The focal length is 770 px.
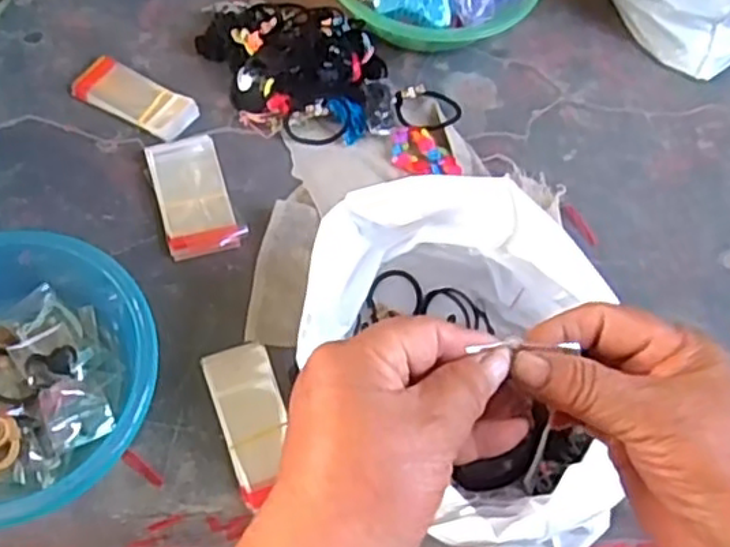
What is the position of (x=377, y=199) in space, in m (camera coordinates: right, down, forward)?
(0.009, -0.058, 0.603)

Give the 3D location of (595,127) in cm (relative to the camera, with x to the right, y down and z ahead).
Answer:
(24.5, -15.7, 83.6)

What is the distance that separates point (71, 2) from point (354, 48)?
1.098ft

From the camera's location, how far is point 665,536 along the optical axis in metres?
0.311

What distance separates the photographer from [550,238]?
0.572 meters

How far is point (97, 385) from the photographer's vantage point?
612 millimetres

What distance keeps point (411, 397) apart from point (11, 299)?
514 mm

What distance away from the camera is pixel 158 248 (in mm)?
697

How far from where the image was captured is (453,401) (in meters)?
0.279

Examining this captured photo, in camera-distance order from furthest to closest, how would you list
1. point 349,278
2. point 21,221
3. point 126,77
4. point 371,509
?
point 126,77, point 21,221, point 349,278, point 371,509

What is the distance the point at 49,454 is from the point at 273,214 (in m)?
0.285

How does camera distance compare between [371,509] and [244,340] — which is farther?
[244,340]

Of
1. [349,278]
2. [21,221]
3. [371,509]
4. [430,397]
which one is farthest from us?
[21,221]

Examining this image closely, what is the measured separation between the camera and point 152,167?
72.3 centimetres

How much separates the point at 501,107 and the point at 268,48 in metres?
0.257

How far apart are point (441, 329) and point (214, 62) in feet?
1.924

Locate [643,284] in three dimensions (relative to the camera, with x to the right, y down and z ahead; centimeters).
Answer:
(25.6, 0.9, 74.0)

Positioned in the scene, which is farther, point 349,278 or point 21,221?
point 21,221

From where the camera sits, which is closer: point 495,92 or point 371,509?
point 371,509

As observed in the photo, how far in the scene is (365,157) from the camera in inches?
30.11

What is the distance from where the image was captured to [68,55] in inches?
31.22

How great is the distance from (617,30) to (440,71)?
241 millimetres

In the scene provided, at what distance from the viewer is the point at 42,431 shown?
58.9 centimetres
